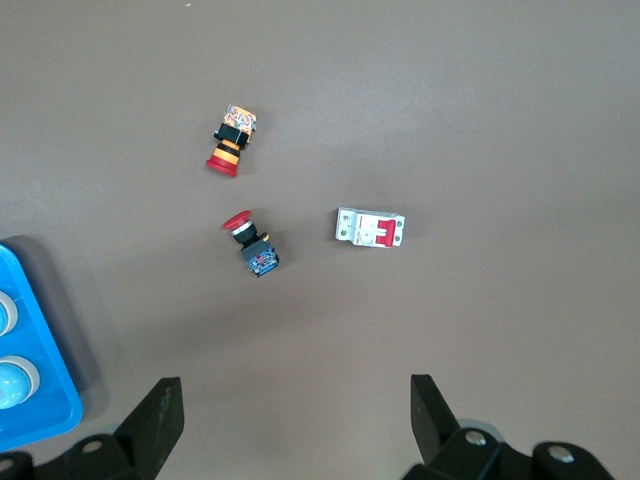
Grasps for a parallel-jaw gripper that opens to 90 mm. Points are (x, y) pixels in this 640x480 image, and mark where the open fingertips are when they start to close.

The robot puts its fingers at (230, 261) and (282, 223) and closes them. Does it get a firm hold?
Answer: Yes

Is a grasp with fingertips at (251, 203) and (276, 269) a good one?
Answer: Yes

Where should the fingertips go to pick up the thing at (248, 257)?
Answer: [[235, 252], [275, 228]]

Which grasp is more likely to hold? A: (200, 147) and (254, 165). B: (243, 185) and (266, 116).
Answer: A

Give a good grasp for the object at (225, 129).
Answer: [[209, 131], [255, 150]]

